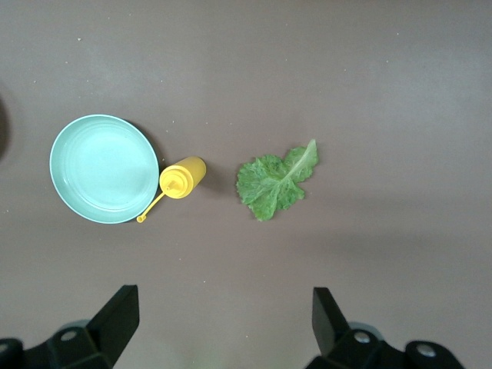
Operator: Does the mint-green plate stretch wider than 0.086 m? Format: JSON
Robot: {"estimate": true}
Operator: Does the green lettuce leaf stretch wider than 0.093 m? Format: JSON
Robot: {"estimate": true}
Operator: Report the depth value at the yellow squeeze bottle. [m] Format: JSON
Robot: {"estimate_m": 0.404}
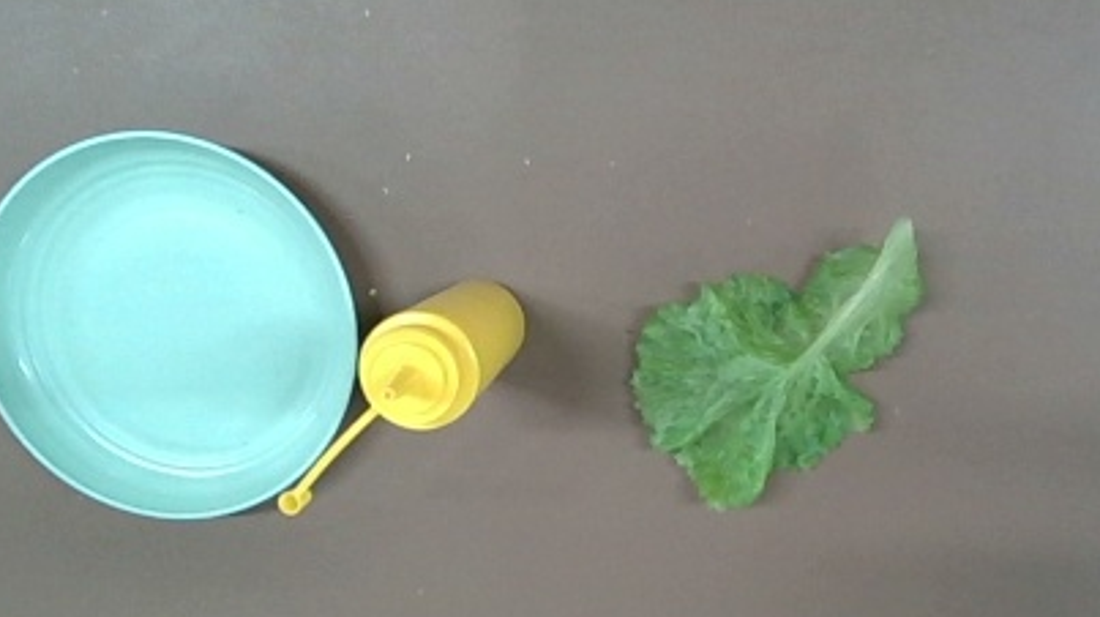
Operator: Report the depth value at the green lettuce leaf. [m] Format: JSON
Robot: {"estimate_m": 0.534}
